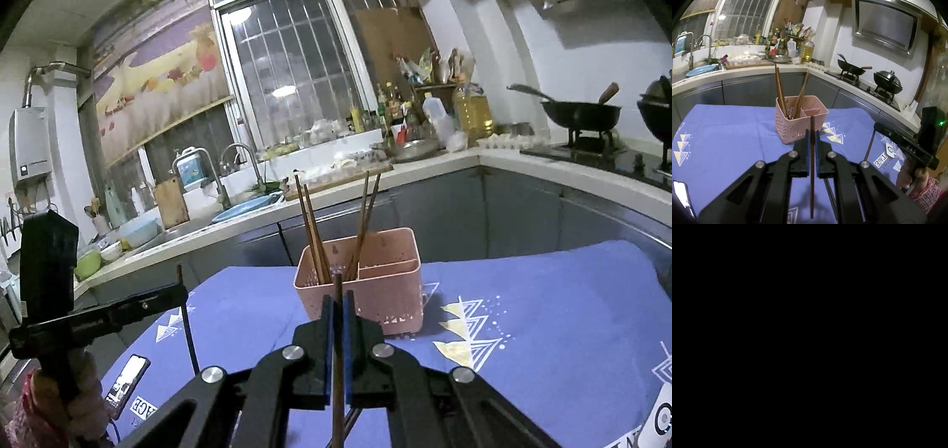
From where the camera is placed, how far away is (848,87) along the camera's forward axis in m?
0.780

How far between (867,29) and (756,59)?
112.9cm

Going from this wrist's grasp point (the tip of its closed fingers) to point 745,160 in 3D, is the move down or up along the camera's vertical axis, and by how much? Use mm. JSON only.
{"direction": "down", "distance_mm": 107}

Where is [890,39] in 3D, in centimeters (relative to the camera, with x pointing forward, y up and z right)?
(68.7, 70.9, 80.4)

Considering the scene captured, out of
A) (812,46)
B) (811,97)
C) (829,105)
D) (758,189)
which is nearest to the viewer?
(758,189)

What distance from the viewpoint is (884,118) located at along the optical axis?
0.651 m

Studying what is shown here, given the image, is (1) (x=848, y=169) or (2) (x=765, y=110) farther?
(2) (x=765, y=110)

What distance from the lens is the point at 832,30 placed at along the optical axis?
1.093 metres

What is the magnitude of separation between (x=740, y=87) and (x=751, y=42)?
2.392 ft

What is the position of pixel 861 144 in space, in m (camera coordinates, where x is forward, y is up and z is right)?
(0.415, -0.158, 0.220)

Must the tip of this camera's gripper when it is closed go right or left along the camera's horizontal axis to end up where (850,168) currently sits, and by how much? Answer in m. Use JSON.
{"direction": "right", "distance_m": 0.028}

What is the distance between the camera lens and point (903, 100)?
2.958 ft

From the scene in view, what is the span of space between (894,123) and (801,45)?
1.191 metres

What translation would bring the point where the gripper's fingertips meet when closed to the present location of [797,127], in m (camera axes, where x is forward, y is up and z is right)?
(0.176, -0.018, -0.043)

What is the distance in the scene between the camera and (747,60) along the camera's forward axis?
23.91 inches

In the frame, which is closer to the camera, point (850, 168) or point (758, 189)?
point (758, 189)

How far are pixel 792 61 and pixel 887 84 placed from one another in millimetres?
928

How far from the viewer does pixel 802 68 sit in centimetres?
93.1

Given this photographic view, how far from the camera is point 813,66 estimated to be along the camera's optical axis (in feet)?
3.506

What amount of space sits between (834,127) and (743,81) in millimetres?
617

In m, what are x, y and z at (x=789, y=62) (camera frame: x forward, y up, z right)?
(1.057, 0.503, -0.240)

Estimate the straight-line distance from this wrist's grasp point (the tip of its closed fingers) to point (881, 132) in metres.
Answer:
0.140

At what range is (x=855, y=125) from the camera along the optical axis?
54.1 cm

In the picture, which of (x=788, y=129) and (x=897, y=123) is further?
(x=897, y=123)

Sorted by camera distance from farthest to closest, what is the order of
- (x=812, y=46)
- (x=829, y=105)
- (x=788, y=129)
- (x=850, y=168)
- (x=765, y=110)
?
(x=812, y=46), (x=829, y=105), (x=765, y=110), (x=788, y=129), (x=850, y=168)

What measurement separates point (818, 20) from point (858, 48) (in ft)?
2.027

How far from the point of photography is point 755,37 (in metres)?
0.893
